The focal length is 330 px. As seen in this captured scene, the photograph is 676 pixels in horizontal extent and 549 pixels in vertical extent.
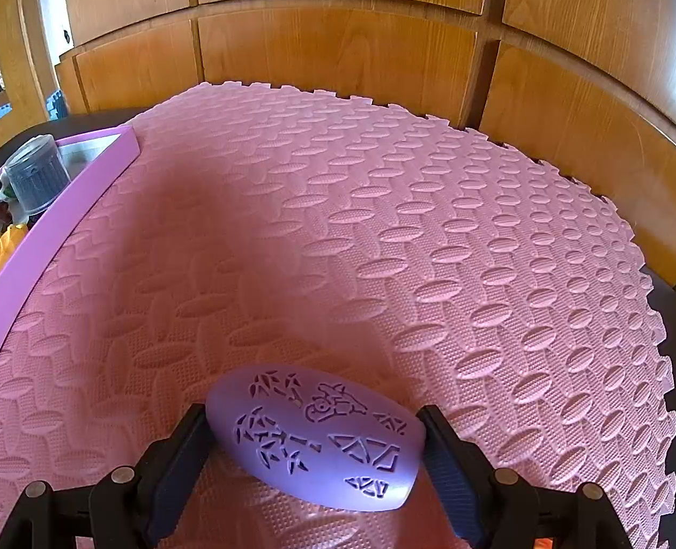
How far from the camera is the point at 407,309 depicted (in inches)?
6.11

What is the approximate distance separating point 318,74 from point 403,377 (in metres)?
0.374

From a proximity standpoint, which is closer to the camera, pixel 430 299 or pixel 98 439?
pixel 98 439

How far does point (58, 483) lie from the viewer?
0.078 meters

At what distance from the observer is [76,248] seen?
0.166 m

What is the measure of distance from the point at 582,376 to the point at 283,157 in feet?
0.808

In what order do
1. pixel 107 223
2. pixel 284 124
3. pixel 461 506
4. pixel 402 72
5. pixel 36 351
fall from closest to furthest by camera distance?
pixel 461 506, pixel 36 351, pixel 107 223, pixel 284 124, pixel 402 72

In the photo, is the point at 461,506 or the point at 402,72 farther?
the point at 402,72

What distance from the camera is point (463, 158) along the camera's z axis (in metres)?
0.271

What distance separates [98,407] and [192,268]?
8.5 centimetres

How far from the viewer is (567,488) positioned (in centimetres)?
9.8

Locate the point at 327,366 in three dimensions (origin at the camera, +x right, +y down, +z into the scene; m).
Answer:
(-0.004, 0.038, 0.132)

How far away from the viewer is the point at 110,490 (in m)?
0.053

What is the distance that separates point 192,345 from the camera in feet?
0.433

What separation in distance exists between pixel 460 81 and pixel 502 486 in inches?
14.57

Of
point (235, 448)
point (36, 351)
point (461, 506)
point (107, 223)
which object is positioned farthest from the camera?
point (107, 223)

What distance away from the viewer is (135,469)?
0.211 ft

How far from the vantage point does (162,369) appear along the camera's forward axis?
0.122 metres

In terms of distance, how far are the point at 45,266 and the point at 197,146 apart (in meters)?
0.159

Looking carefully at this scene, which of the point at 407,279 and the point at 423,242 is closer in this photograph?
the point at 407,279

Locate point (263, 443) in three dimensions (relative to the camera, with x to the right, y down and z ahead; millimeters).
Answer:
(-22, 49, 86)

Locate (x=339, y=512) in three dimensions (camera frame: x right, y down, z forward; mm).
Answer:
(2, 82, 93)

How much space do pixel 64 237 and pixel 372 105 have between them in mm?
321
